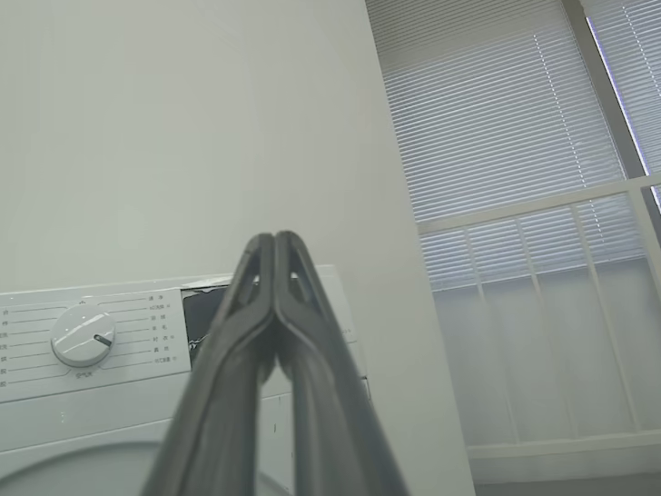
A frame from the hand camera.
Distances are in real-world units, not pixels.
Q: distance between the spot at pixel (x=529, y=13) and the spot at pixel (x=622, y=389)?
approx. 4.1 ft
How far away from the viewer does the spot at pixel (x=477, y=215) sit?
approx. 5.1 ft
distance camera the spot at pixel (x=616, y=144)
approx. 4.7 ft
